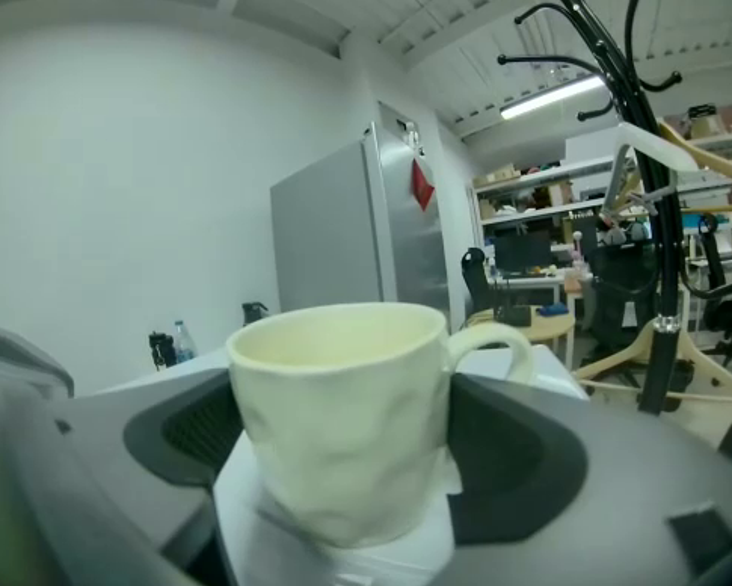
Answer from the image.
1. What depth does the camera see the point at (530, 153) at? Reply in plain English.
The camera is 2602 mm from the point at (530, 153).
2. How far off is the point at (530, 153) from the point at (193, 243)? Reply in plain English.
4088 mm or so.
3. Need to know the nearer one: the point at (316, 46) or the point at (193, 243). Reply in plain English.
The point at (193, 243), it seems.
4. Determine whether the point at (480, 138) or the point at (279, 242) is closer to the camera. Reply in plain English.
Going with the point at (279, 242).
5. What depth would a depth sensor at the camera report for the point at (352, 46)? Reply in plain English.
Maybe 1103 mm.
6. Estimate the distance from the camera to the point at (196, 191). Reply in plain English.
Approximately 707 mm.
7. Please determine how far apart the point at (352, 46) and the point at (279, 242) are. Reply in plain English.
Approximately 1661 mm.
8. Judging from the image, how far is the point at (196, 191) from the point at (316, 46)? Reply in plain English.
I get 1488 mm.
